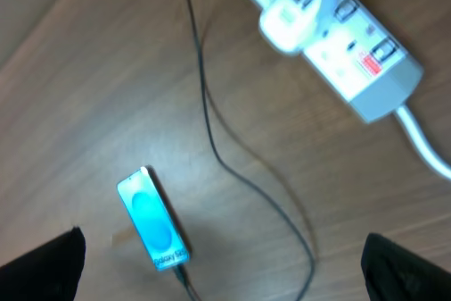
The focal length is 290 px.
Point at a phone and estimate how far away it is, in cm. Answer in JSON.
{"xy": [140, 188], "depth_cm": 42.6}
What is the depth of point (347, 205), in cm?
31.9
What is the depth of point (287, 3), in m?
0.264
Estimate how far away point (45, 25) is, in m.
0.484
